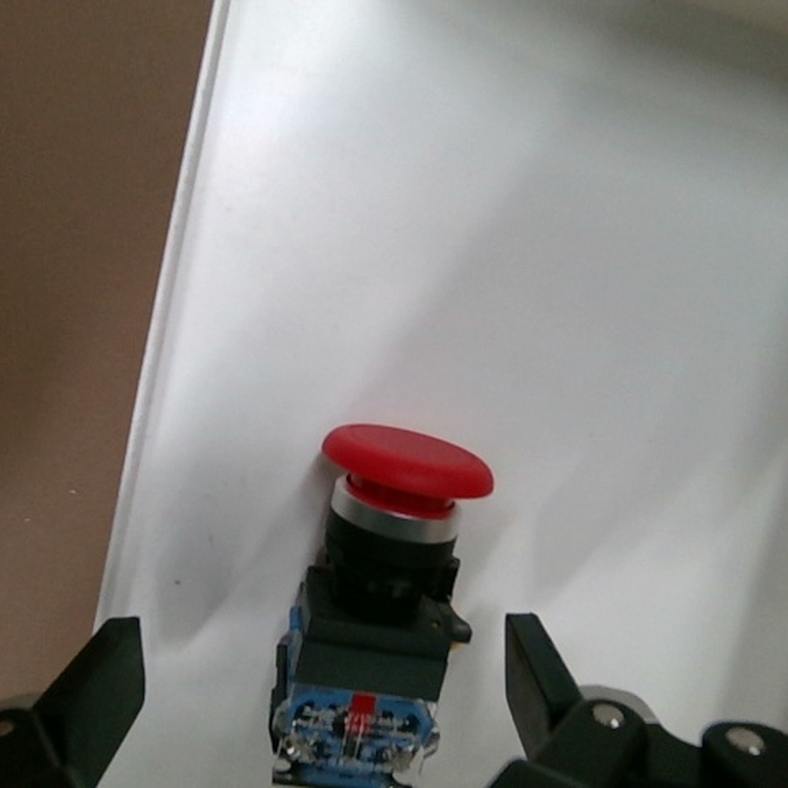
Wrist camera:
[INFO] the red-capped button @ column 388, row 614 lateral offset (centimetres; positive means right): +1.6
